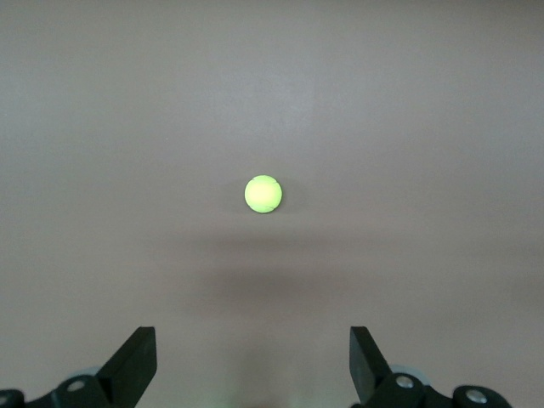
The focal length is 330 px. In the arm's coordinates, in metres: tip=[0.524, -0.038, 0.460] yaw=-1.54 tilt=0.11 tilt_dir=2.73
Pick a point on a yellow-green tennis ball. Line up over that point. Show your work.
Yellow-green tennis ball: pixel (263, 190)
Going straight down, the gripper lands at: (279, 198)
Error right in the image ≈ -0.027 m
Error up in the image ≈ 0.016 m
Image right, in the arm's axes = (cos(yaw), sin(yaw)) = (cos(-1.54), sin(-1.54)) = (0.031, -1.000)
Image up, in the arm's axes = (-sin(yaw), cos(yaw)) = (1.000, 0.031)
Move = error right × image right + error up × image up = -0.027 × (0.031, -1.000) + 0.016 × (1.000, 0.031) = (0.015, 0.027) m
Target = tip + move = (0.524, -0.038) + (0.015, 0.027) = (0.539, -0.011) m
Length of the move = √(0.015² + 0.027²) = 0.031 m
Lined up before moving (within 0.02 m)? 0.031 ≥ 0.02, so no
